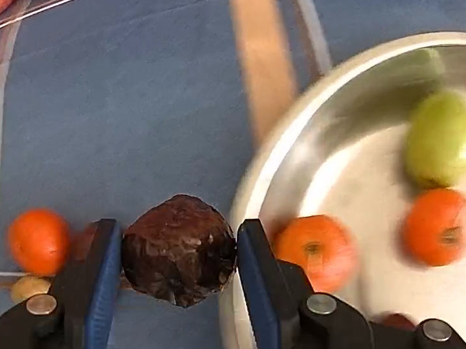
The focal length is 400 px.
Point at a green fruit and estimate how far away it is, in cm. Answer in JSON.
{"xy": [441, 138], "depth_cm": 15.0}
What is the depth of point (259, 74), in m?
0.222
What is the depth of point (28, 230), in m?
0.208
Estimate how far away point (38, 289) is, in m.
0.204
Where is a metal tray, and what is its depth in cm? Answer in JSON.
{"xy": [337, 168], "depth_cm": 19.0}
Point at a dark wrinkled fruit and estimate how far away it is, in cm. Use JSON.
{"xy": [179, 249], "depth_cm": 10.9}
